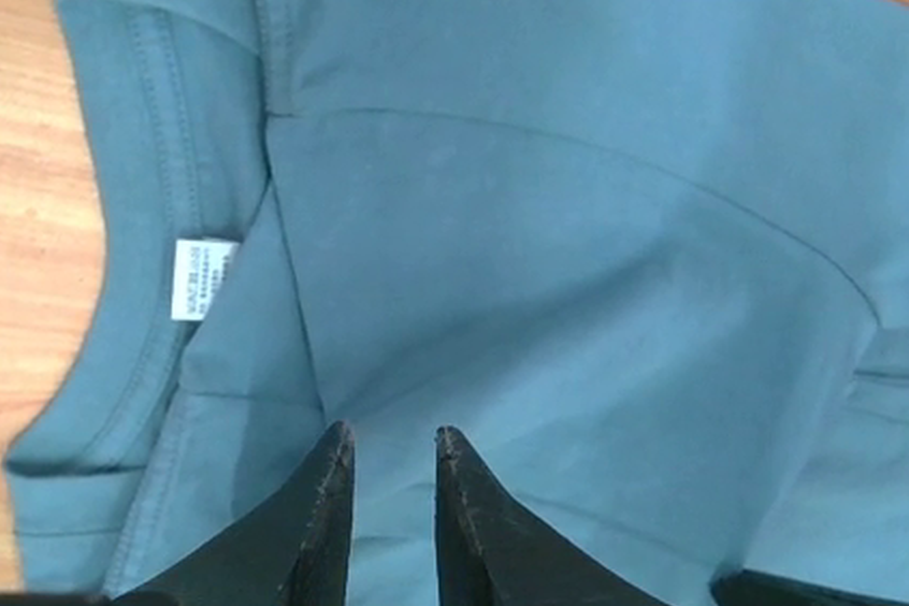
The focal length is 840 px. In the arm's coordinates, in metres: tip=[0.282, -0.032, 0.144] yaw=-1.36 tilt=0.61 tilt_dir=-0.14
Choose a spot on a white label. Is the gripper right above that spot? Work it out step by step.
White label: pixel (200, 258)
Where the gripper would land: (304, 285)
Offset right in the image ~ -0.032 m
Offset up in the image ~ 0.010 m
Image right, in the arm's axes = (cos(yaw), sin(yaw)) = (cos(-1.36), sin(-1.36)) = (0.209, -0.978)
Image up, in the arm's axes = (-sin(yaw), cos(yaw)) = (0.978, 0.209)
Move = offset right * image right + offset up * image up = -0.032 * (0.209, -0.978) + 0.010 * (0.978, 0.209) = (0.003, 0.033) m
Target = tip + move = (0.282, -0.032) + (0.003, 0.033) = (0.285, 0.001) m
Distance to move = sqrt(0.003**2 + 0.033**2) = 0.033 m
Lined up (within 0.02 m)? 0.033 >= 0.02, so no
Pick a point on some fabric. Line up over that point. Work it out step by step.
Fabric: pixel (587, 183)
Where the gripper would land: (304, 285)
Offset right in the image ~ 0.096 m
Offset up in the image ~ 0.031 m
Image right, in the arm's axes = (cos(yaw), sin(yaw)) = (cos(-1.36), sin(-1.36)) = (0.209, -0.978)
Image up, in the arm's axes = (-sin(yaw), cos(yaw)) = (0.978, 0.209)
Move = offset right * image right + offset up * image up = 0.096 * (0.209, -0.978) + 0.031 * (0.978, 0.209) = (0.050, -0.087) m
Target = tip + move = (0.282, -0.032) + (0.050, -0.087) = (0.332, -0.119) m
Distance to move = sqrt(0.050**2 + (-0.087)**2) = 0.100 m
Lined up before the move (within 0.02 m)? 0.100 >= 0.02, so no
